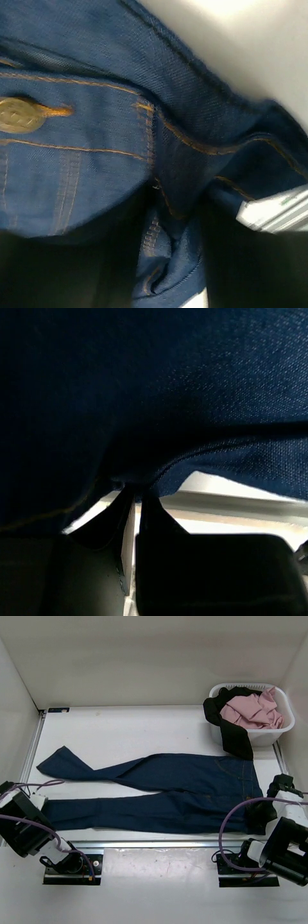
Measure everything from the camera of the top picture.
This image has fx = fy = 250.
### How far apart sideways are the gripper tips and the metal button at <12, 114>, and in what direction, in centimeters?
Estimate: 7.4 centimeters to the left.

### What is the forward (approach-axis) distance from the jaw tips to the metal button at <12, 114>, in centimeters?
I'd say 0.7 centimeters.

